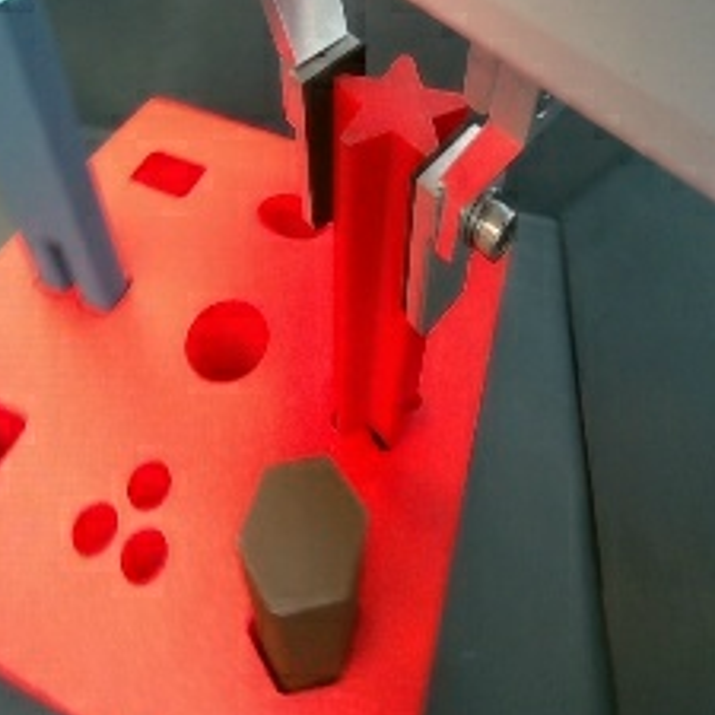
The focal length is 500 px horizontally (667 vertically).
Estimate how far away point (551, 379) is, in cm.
27.8
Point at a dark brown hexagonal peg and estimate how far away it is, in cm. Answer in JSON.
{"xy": [303, 529], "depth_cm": 12.2}
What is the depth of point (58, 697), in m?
0.145
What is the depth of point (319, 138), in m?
0.137
